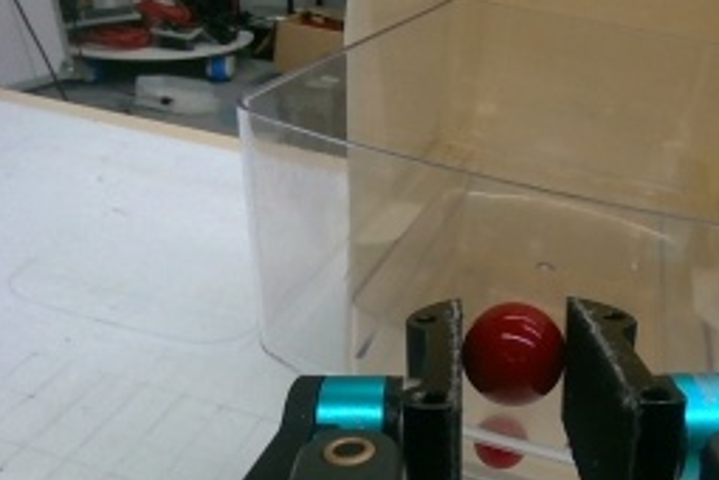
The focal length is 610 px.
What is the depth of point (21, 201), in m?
0.394
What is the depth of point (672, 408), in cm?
7.7
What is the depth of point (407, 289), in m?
0.131
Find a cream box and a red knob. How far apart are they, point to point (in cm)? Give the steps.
Cream box: at (644, 162), depth ~ 30.0 cm
Red knob: at (508, 357), depth ~ 10.7 cm
Gap in the image plane ~ 12.2 cm
Depth gap = 30.0 - 10.7 = 19.3 cm
Straight-line distance = sqrt(gap in the image plane**2 + depth gap**2) = sqrt(12.2**2 + 19.3**2) = 22.8 cm
